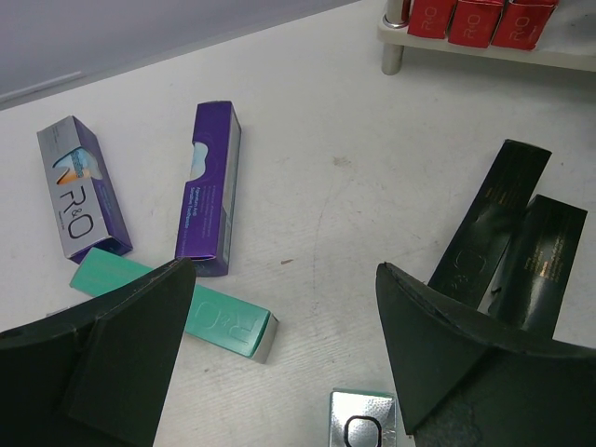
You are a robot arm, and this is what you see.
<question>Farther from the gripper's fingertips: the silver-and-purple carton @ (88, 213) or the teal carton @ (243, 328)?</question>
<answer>the silver-and-purple carton</answer>
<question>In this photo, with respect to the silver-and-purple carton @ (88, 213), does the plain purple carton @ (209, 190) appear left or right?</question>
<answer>right</answer>
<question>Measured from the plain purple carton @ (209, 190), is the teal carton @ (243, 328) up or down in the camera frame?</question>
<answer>down</answer>
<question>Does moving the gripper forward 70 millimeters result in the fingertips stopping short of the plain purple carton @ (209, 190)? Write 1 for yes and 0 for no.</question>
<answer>1</answer>
